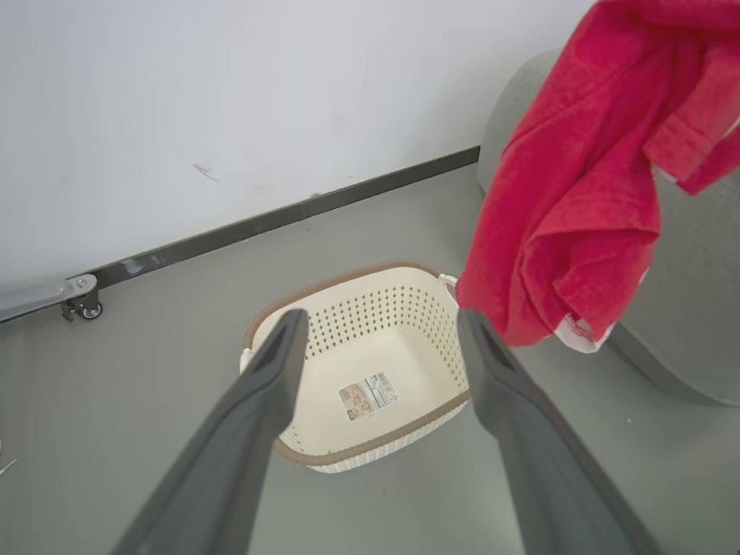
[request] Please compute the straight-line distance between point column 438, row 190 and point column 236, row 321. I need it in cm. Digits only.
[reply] 53.8
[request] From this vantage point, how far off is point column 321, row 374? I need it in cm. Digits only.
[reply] 61.4
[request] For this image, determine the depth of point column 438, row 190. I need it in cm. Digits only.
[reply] 90.6
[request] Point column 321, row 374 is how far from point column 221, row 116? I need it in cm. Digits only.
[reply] 46.0
